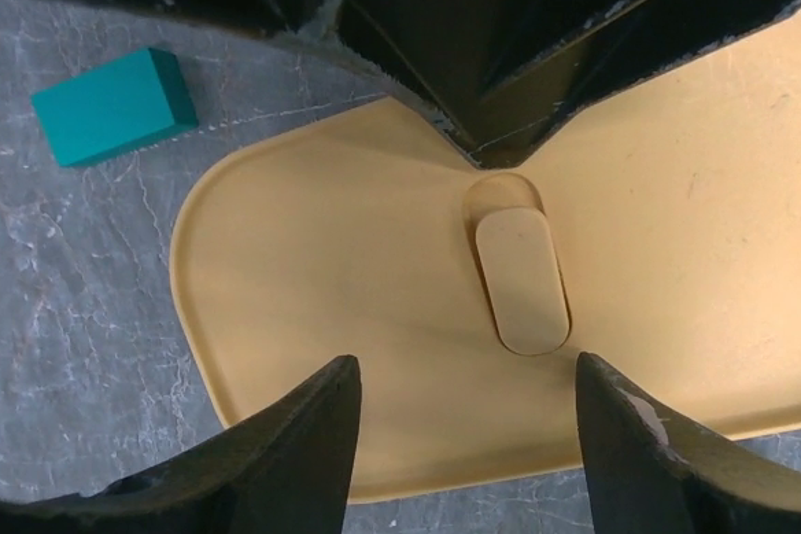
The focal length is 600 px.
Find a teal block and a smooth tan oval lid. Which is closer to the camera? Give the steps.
Teal block: at (120, 107), depth: about 19.3 cm
Smooth tan oval lid: at (741, 196), depth: about 13.6 cm
Comparison: 13.6 < 19.3
Closer: smooth tan oval lid
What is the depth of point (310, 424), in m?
0.10
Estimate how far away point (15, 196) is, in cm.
22.3
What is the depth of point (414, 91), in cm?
9.2
